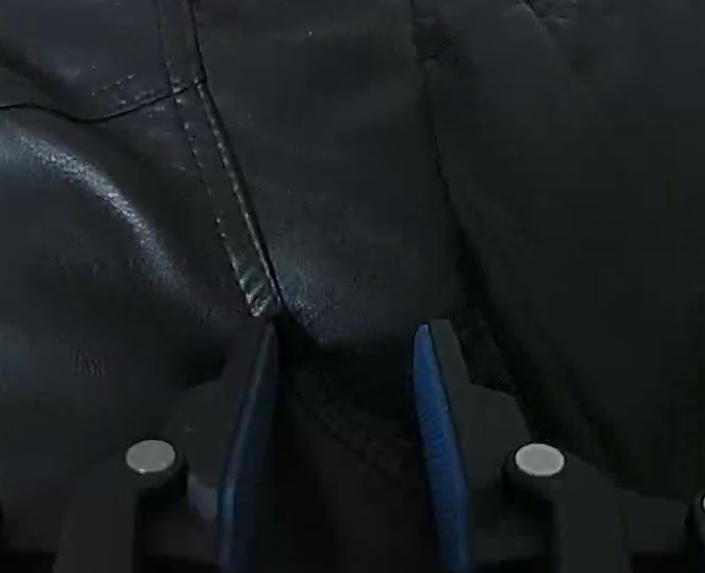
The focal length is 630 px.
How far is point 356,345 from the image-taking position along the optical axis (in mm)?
122

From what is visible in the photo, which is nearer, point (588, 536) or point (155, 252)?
point (588, 536)

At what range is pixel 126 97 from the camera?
13.2cm

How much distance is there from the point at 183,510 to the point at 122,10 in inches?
4.93

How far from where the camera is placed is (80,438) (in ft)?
0.340

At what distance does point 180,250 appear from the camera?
12.0 centimetres

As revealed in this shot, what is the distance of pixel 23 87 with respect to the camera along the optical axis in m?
0.126

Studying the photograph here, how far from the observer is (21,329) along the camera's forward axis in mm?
107

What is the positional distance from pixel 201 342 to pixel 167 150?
4.3cm

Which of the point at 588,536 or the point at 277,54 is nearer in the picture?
the point at 588,536

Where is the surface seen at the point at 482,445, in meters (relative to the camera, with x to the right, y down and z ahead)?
(0.018, 0.023, 0.085)

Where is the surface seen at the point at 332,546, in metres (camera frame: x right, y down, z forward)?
(-0.003, 0.048, 0.109)

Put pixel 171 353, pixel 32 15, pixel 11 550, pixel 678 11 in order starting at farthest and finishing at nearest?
pixel 678 11, pixel 32 15, pixel 171 353, pixel 11 550

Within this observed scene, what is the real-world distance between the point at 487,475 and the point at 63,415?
7.3cm

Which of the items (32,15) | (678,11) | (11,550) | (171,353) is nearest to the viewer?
(11,550)

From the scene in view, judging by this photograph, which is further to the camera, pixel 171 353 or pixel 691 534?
pixel 171 353

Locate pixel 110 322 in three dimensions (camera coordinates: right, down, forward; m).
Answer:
(-0.045, 0.008, 0.113)

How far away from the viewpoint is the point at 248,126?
133 millimetres

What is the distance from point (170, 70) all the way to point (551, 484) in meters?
0.119

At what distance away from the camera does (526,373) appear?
14.3cm

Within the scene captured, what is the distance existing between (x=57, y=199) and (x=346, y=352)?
6.6cm

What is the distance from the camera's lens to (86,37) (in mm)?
137

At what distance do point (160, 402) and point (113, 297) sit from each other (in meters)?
0.022
